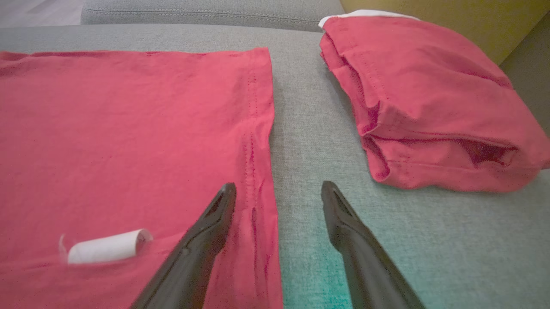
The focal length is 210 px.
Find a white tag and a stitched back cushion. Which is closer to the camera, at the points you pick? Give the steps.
White tag: pixel (107, 248), depth ≈ 8.4 cm
Stitched back cushion: pixel (193, 14), depth ≈ 37.3 cm
Comparison: 8.4 < 37.3
Closer: white tag
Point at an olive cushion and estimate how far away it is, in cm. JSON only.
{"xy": [472, 17], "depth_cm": 34.7}
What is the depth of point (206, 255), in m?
0.07
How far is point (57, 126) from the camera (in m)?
0.13
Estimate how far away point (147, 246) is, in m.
0.09
